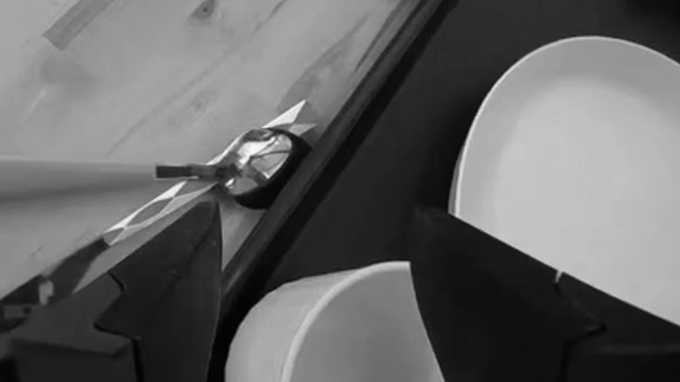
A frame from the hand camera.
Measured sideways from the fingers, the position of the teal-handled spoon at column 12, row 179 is 118 mm left.
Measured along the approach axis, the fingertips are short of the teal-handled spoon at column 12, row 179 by 111 mm.
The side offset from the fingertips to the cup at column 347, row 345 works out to 25 mm right.
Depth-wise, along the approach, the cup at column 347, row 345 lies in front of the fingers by 98 mm.
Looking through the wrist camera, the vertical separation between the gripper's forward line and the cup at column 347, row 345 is 116 mm down.
